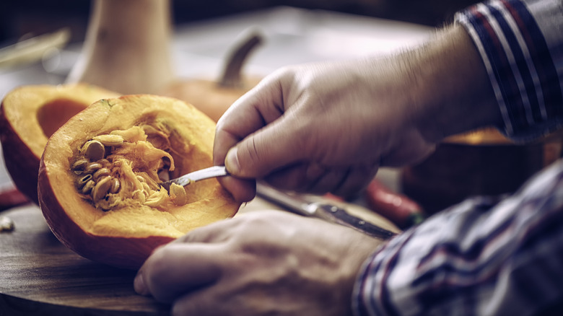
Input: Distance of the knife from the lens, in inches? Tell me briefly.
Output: Looks like 25.0 inches.
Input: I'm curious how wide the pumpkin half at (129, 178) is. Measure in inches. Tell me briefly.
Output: roughly 5.5 inches
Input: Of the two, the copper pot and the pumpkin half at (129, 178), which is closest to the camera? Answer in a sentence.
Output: It's the pumpkin half.
